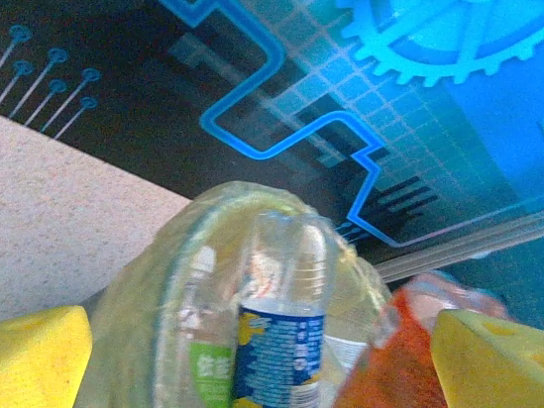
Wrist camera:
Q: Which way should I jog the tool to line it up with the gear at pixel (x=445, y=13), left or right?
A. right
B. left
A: A.
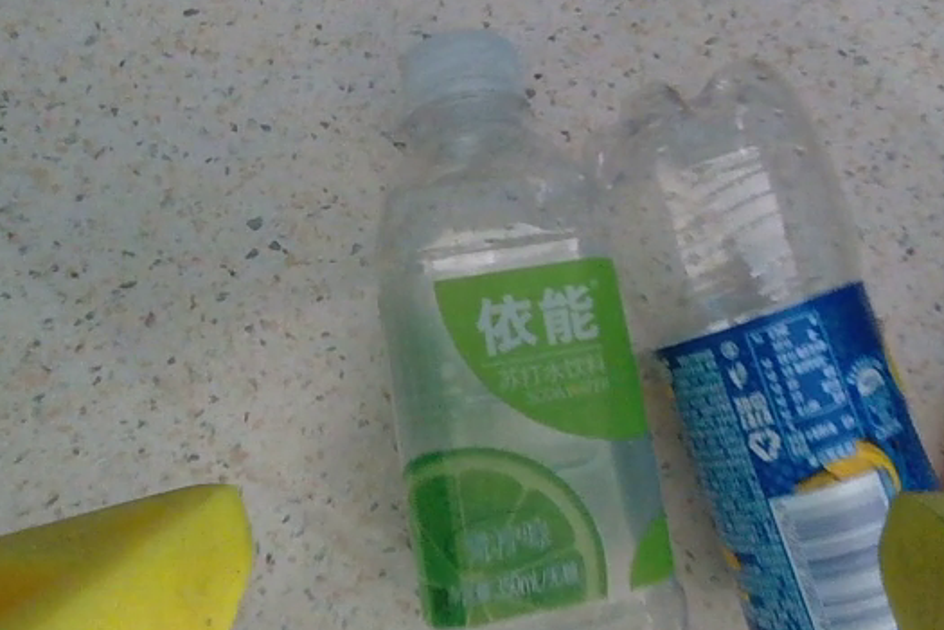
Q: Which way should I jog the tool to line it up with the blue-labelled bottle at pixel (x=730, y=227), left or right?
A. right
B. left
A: A.
